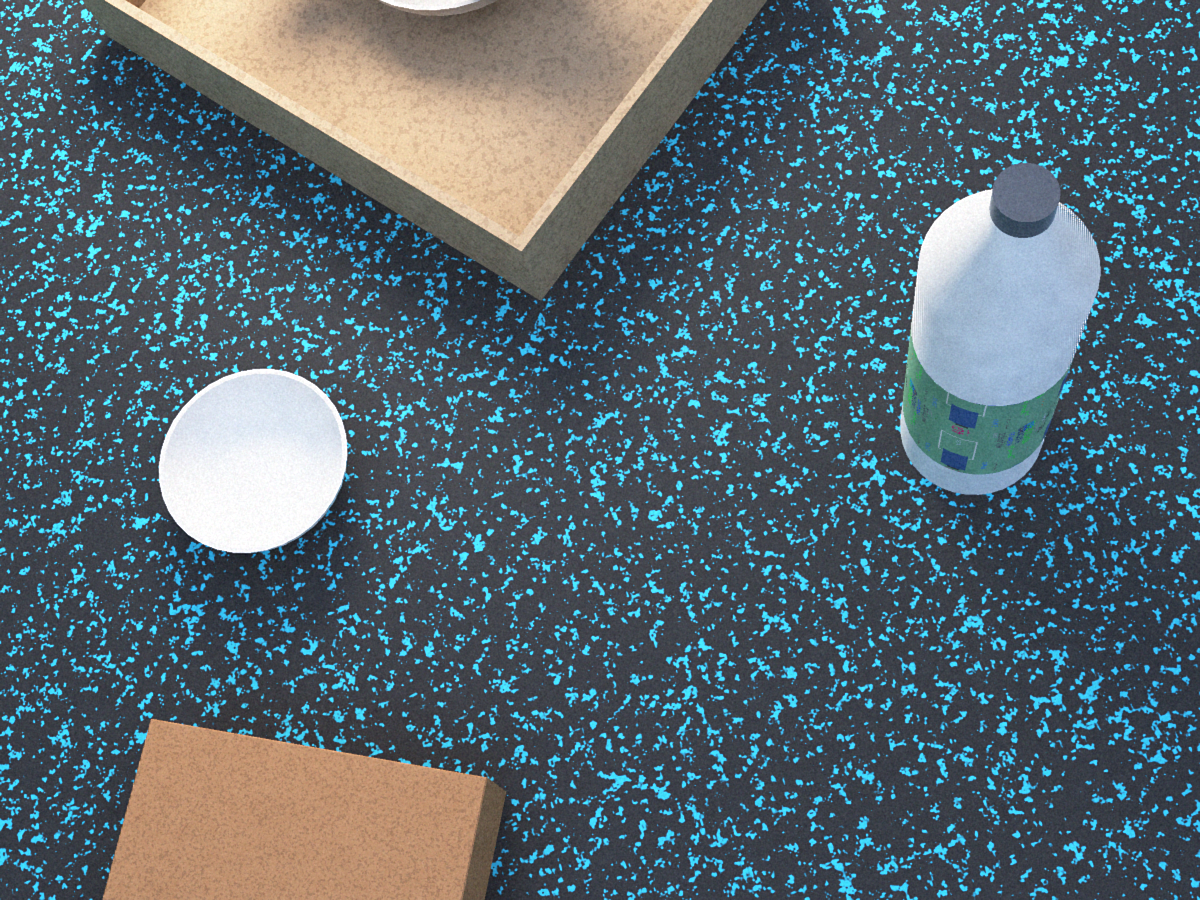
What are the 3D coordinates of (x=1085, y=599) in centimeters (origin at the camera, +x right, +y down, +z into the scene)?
(29.1, 9.0, 99.9)

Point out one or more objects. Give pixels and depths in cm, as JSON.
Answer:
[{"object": "bottle", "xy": [995, 330], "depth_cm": 80.6}]

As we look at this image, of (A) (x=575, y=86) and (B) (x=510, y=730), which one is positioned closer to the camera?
(B) (x=510, y=730)

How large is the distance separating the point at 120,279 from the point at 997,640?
0.637 m

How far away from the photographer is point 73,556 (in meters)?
1.094

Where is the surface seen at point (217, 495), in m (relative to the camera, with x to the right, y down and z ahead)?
(-0.250, 0.030, 1.089)

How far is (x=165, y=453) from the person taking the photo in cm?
107.2

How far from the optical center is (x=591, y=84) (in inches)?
45.56

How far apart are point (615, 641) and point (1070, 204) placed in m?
0.410

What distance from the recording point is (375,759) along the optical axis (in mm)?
961

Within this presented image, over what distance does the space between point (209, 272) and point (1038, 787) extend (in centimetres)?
64.0

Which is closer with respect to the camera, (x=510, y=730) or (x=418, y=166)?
(x=510, y=730)

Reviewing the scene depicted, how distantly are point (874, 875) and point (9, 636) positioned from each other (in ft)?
1.862

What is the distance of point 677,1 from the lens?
3.840 feet

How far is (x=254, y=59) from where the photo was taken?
1.200 meters

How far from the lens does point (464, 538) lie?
106.3 cm

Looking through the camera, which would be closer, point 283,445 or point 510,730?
point 510,730

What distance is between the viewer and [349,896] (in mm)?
937
